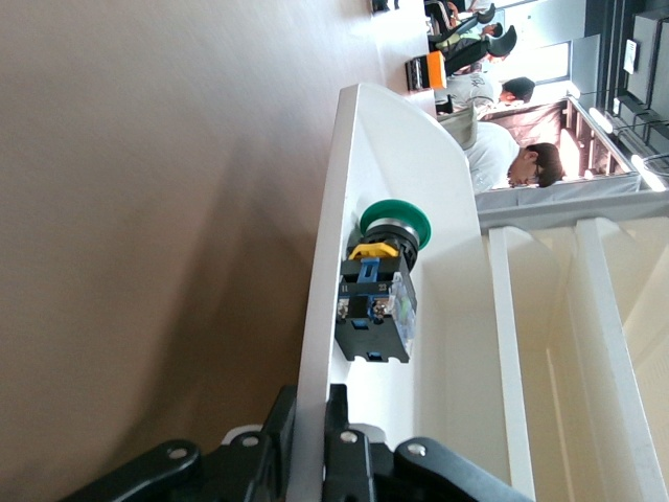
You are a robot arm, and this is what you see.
Which sits in front relative to the camera, the surface at (627, 397) or the surface at (548, 313)? Reply in plain English.
The surface at (627, 397) is nearer the lens.

Please determine how far apart the surface at (239, 38) and the surface at (548, 313) are. Use cm. Reply in plain English.
I'd say 42.0 centimetres.

Does the surface at (511, 254) fall at a range of less than 70 centimetres from the camera?
yes

How far is it from the surface at (5, 209) over to the surface at (627, 397)? Use cm. Reply in plain English.
Roughly 32.3 centimetres in a straight line.

Let me know the depth of the surface at (22, 423). Use cm. Reply in plain English.
I'd say 13.0 centimetres.

